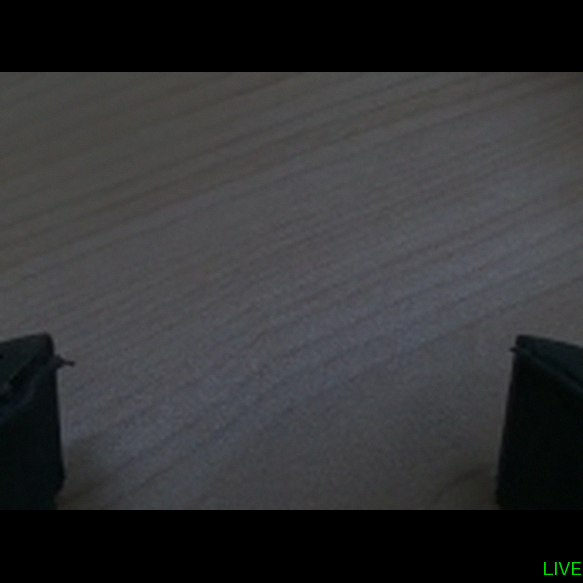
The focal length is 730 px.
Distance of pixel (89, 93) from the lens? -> about 14.8 centimeters
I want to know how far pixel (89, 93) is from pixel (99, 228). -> about 3.5 centimeters
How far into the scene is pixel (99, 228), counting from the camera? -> about 13.0 centimeters
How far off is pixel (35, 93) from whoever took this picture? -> about 14.7 centimeters
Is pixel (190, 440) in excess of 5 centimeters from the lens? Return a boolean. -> true
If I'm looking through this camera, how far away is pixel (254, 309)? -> about 12.4 centimeters
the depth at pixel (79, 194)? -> about 13.4 centimeters
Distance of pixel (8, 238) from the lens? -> about 12.7 centimeters
